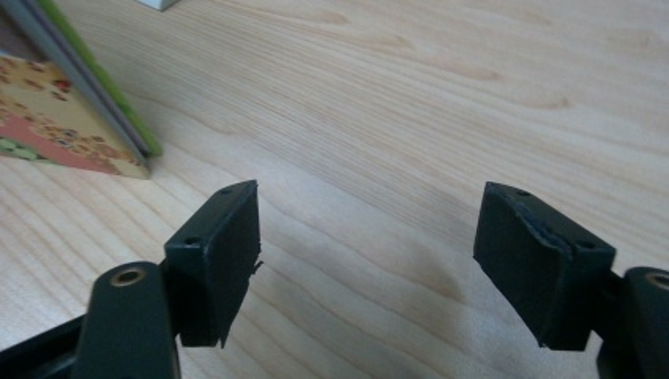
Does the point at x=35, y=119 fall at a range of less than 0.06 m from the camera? No.
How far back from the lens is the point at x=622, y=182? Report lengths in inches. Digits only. 5.3
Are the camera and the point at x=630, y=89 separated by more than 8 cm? Yes.
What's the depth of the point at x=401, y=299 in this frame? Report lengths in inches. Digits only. 4.4
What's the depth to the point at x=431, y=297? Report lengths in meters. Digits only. 0.112
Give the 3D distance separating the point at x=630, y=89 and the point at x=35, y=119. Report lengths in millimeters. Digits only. 245
